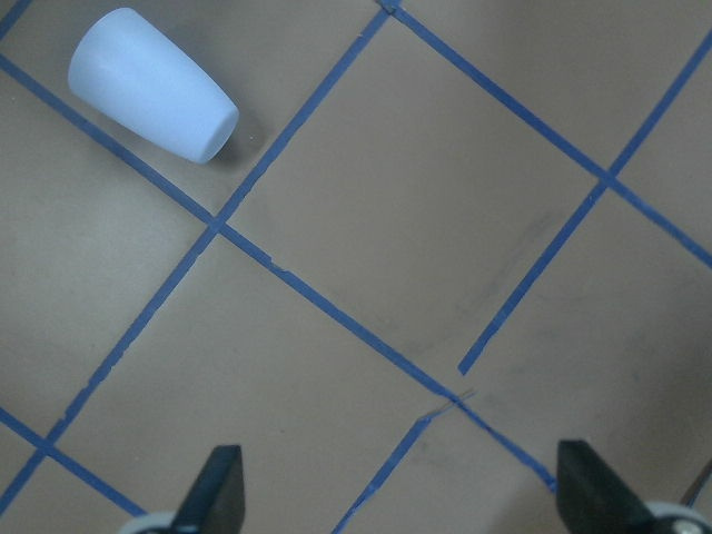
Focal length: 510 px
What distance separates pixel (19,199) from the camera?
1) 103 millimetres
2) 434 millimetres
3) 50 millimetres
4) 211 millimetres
2)
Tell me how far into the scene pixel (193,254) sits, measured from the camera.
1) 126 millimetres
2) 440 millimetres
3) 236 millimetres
2)
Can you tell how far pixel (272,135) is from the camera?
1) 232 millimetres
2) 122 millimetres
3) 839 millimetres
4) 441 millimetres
4)
